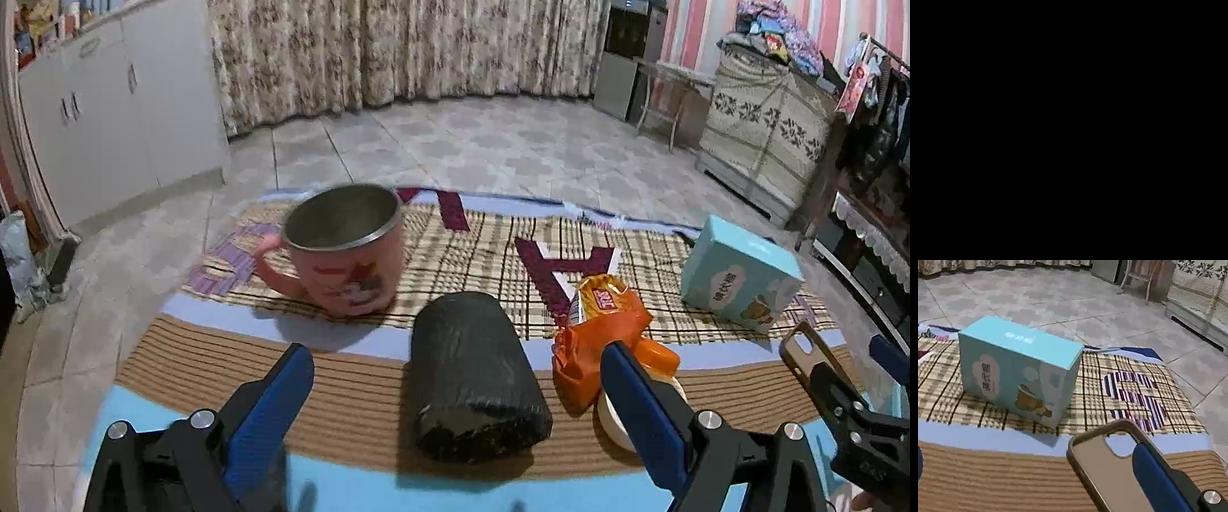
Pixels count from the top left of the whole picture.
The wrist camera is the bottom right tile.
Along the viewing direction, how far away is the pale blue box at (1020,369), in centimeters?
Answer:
21.3 centimeters
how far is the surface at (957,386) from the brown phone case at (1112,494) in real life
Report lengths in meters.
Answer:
0.191 meters
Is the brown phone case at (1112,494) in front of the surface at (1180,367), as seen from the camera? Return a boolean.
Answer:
True
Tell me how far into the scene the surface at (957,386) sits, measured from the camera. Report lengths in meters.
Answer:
0.257 meters
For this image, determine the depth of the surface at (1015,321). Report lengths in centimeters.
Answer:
144.2 centimeters
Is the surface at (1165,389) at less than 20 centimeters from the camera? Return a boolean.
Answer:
False
